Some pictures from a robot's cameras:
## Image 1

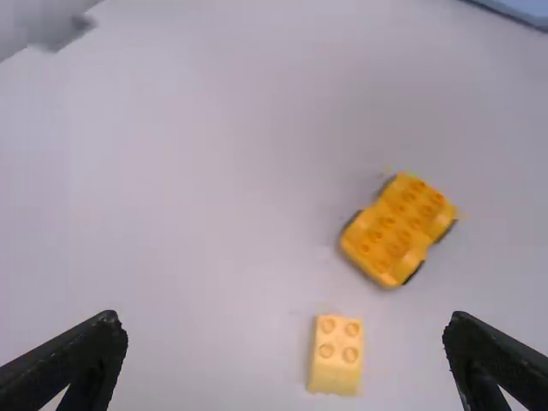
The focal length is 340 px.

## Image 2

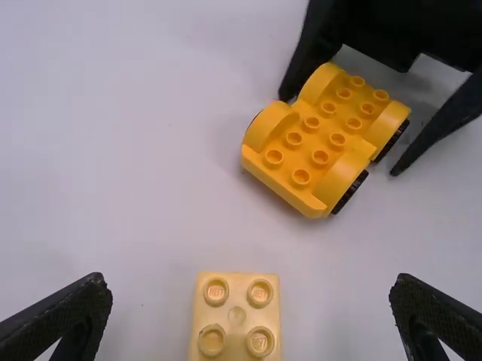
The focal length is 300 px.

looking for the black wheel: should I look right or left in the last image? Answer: right
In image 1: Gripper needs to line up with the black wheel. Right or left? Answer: right
